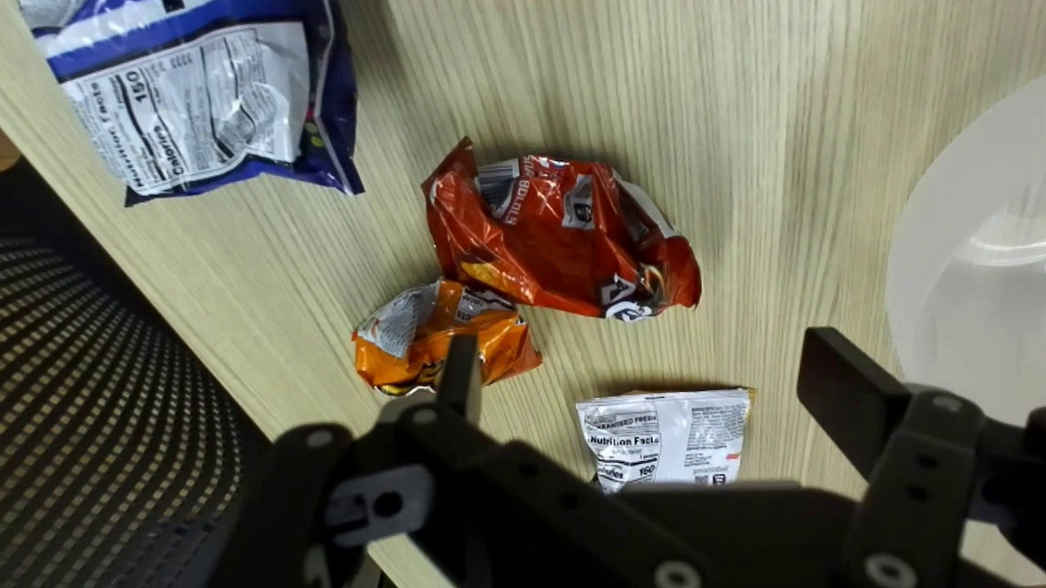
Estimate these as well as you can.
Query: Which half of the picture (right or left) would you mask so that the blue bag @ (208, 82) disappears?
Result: left
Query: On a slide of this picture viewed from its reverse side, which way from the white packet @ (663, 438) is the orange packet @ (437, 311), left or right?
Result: right
